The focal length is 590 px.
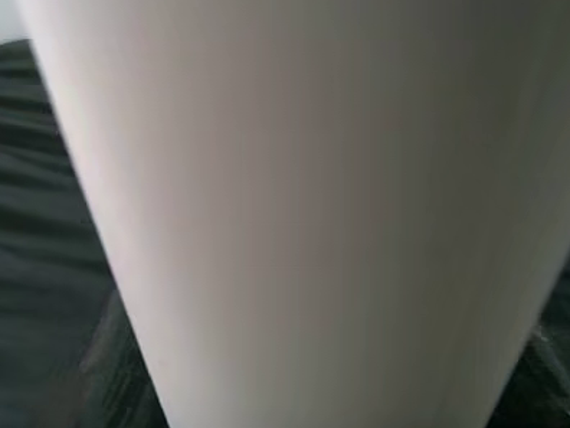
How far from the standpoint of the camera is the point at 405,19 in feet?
0.125

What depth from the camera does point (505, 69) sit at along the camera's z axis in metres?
0.041

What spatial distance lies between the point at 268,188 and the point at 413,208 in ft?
0.038

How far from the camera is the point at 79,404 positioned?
2.35 inches

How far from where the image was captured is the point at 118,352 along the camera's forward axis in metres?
0.065

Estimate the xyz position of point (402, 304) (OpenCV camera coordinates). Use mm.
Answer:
(10, 8, 52)

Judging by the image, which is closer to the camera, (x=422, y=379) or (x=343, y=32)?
(x=343, y=32)

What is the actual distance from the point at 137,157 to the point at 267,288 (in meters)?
0.016

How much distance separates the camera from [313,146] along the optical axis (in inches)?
1.70

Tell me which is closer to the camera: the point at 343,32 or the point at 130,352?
the point at 343,32

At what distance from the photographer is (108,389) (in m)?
0.061

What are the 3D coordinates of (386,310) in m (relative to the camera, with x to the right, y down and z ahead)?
(0.009, 0.009, 0.053)

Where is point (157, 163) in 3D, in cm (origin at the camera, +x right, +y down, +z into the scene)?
(-1.1, -0.4, 4.8)

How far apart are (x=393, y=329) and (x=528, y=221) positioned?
15 mm

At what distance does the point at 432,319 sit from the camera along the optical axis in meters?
0.054

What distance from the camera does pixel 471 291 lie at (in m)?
0.054

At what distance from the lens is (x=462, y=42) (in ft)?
0.129

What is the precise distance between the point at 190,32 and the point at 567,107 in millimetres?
29

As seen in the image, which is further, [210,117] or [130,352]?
[130,352]

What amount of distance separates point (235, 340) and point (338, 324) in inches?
0.40
